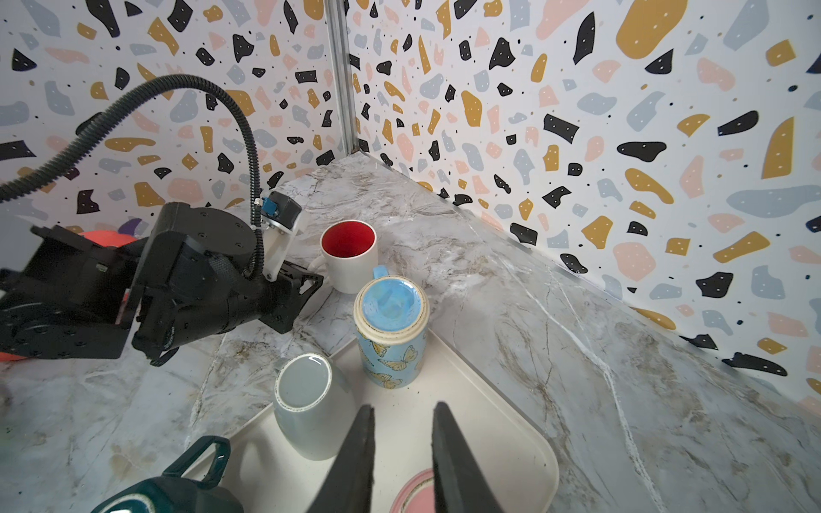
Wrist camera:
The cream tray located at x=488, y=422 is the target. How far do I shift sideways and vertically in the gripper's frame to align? 97 millimeters to the right, 230 millimeters down
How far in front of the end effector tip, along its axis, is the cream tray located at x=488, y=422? 161 millimeters
